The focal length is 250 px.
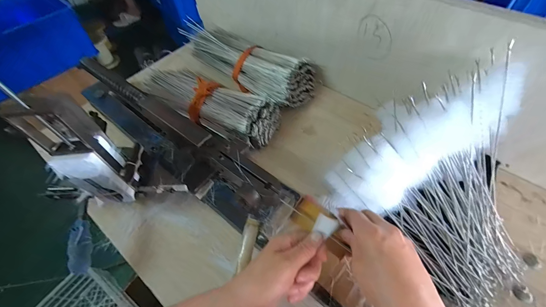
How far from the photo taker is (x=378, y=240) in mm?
240

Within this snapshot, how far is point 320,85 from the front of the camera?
664mm

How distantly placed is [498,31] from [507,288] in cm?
40.1

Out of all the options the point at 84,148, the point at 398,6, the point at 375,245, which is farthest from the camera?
the point at 398,6

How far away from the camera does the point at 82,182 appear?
0.38m

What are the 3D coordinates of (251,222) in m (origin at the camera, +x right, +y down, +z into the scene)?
(-0.028, 0.089, 0.322)

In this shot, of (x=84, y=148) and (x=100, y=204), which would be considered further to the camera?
(x=100, y=204)

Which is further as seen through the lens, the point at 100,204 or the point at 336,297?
the point at 100,204

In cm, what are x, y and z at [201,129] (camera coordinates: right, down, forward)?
(-11.2, -3.8, 39.0)

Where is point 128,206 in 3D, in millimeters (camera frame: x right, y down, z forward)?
(-290, 107, 501)

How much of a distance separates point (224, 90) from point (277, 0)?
0.26 meters

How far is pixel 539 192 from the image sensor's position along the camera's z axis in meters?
0.49

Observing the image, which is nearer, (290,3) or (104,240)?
(104,240)

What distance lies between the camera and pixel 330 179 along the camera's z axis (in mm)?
407

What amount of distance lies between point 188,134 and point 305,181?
29.4 centimetres

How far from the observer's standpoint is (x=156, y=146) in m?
0.51

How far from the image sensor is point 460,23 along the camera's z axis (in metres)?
0.40

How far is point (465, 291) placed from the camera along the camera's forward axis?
383mm

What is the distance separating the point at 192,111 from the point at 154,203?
0.22 m

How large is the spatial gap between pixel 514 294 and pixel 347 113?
0.45 m

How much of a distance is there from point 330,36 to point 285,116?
8.32 inches

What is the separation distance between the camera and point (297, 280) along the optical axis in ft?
0.90

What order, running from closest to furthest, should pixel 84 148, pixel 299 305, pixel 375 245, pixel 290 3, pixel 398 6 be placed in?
pixel 375 245
pixel 84 148
pixel 299 305
pixel 398 6
pixel 290 3
